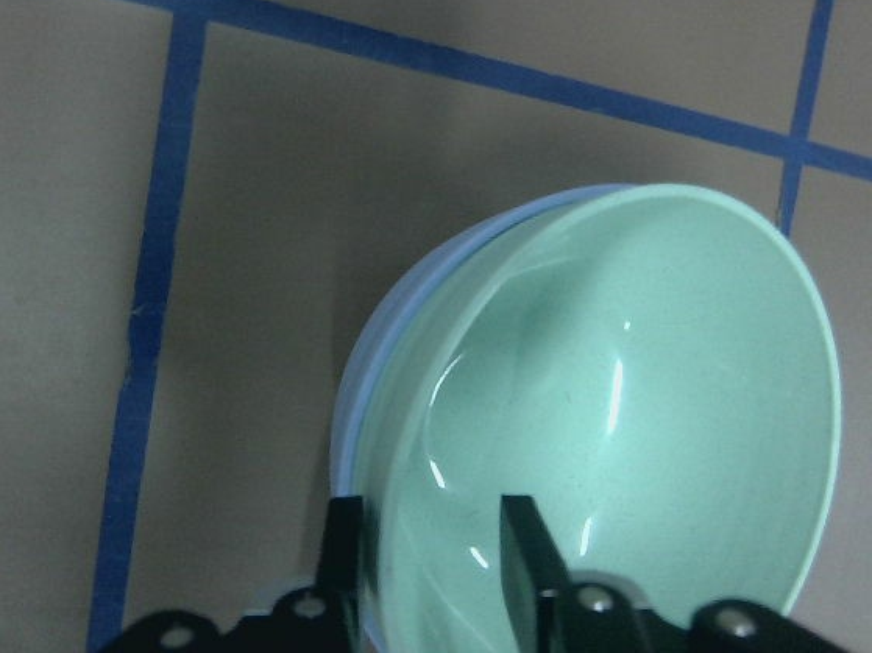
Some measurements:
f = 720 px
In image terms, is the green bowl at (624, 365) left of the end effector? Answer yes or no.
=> No
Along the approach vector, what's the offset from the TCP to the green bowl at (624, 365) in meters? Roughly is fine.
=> Around 0.09 m
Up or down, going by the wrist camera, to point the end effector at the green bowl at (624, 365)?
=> Up
